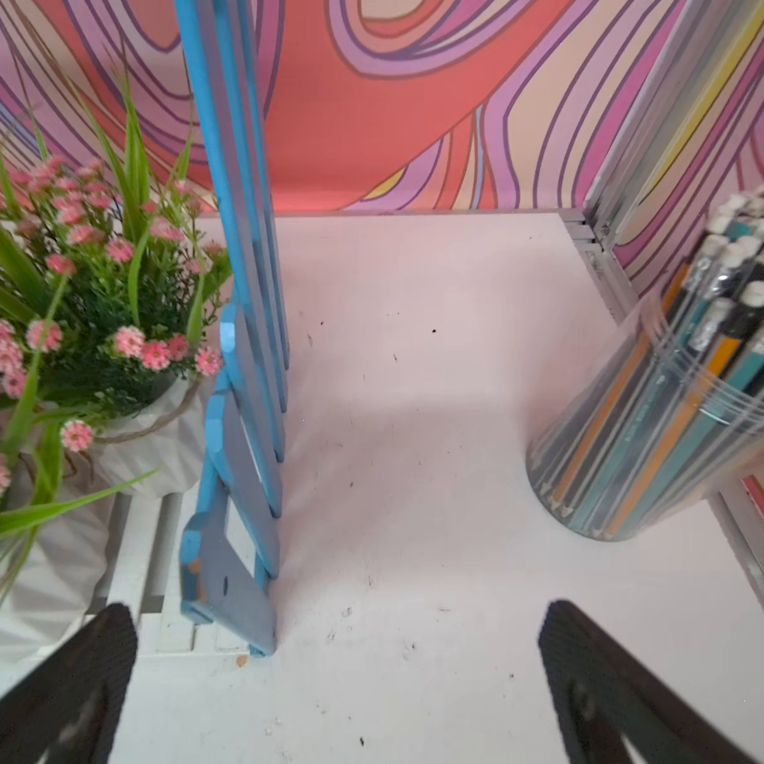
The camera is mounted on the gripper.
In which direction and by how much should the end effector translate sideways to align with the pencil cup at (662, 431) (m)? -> right by 0.148
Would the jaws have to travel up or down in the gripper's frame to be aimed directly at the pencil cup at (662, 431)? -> down
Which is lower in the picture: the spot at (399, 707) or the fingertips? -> the spot at (399, 707)
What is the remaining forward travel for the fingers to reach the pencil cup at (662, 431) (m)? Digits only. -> 0.107
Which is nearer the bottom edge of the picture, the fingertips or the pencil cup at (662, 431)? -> the fingertips
